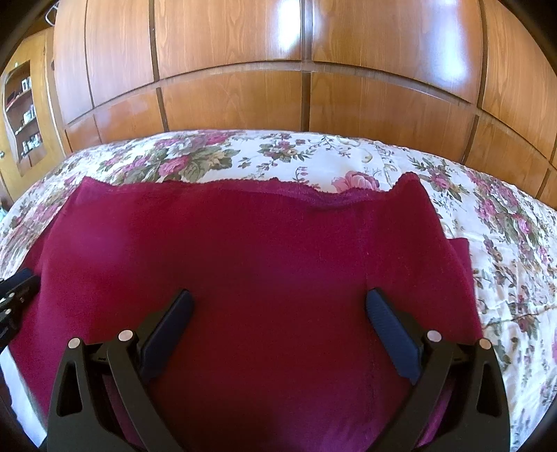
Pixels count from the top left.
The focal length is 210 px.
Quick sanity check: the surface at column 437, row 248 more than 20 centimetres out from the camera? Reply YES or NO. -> NO
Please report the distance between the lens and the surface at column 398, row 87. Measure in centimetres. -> 29.5 centimetres
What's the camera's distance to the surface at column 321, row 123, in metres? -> 0.401 metres
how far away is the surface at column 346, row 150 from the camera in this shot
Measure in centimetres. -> 28.5 centimetres
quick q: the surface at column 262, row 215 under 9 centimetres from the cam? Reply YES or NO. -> NO
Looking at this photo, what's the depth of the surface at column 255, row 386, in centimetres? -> 8.4 centimetres
